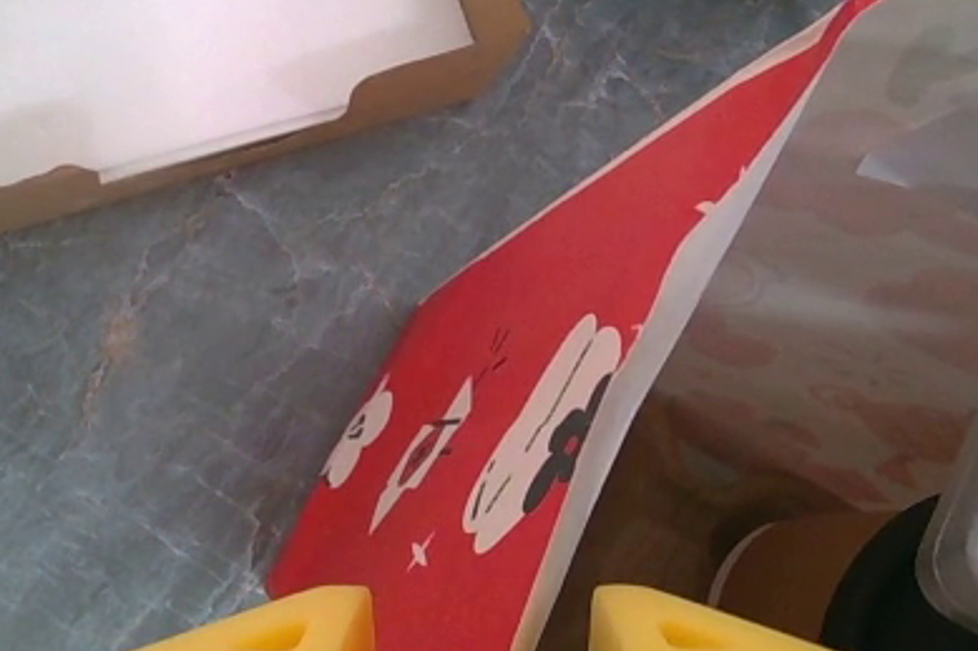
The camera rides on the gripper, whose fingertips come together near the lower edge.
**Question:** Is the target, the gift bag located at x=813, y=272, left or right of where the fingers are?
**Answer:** right

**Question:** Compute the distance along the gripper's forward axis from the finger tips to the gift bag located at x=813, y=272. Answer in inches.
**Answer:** 4.5

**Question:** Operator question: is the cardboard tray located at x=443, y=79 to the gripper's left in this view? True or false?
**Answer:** True

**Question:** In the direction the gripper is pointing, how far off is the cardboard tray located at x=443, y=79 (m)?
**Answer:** 0.257

